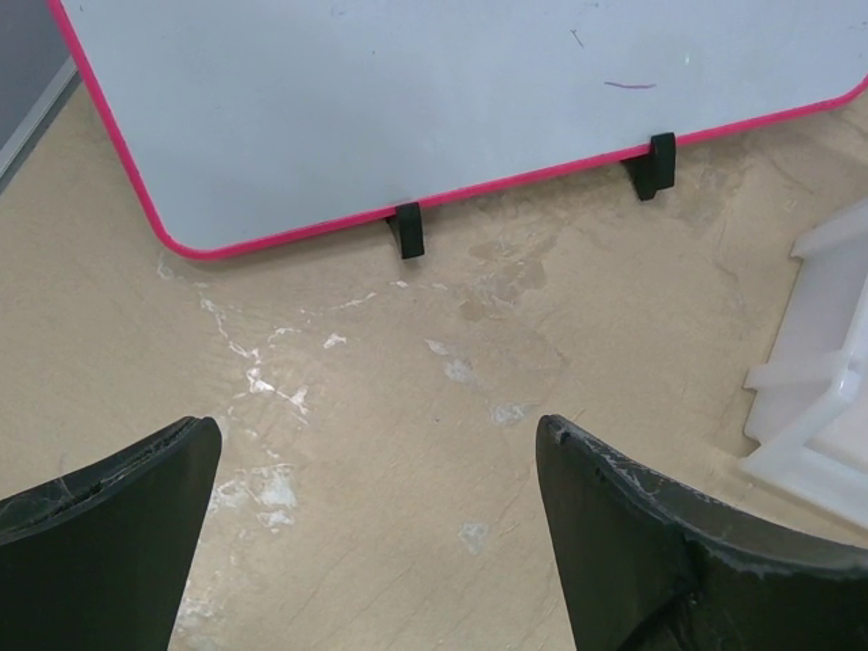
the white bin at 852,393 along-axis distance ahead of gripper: 74 millimetres
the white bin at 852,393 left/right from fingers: Right 212 millimetres
